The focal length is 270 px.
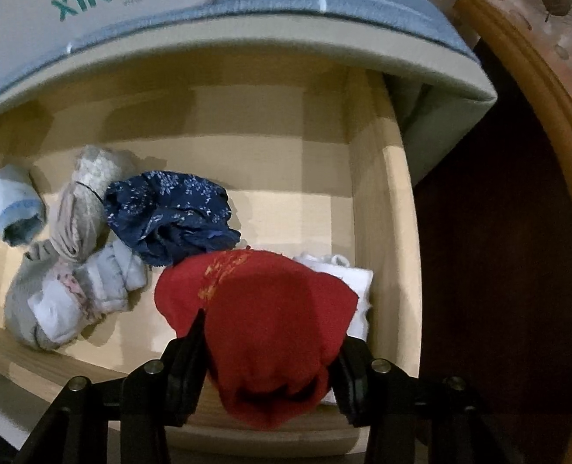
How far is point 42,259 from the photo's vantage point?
151mm

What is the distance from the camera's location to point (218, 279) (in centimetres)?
10.0

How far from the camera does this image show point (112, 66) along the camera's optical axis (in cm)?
10.3

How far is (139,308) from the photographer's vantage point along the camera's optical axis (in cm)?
17.8

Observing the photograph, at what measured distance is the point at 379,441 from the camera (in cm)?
4.7

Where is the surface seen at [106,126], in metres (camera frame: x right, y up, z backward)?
(-0.185, 0.116, -0.221)

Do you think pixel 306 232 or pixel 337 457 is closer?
pixel 337 457

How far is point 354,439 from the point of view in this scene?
11.1cm

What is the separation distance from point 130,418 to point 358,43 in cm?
17.1

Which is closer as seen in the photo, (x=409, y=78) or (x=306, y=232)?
(x=409, y=78)

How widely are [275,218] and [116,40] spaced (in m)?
0.170

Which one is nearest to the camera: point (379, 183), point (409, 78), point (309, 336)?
point (309, 336)

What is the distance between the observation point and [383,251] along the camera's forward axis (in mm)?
155

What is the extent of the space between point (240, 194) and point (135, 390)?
6.66 inches

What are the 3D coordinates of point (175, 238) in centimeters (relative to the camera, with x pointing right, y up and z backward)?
(-6.8, -0.4, -15.5)

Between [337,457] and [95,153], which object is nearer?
[337,457]

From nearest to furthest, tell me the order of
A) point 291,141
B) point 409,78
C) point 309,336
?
point 309,336 → point 409,78 → point 291,141

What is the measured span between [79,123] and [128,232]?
0.644ft

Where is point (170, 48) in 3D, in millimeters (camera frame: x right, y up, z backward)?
(-55, 93, -102)

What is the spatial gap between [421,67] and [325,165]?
0.411 ft

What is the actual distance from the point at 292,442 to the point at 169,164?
22.5 centimetres

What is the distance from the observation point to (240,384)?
0.078 m

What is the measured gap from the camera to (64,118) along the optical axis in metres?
0.222
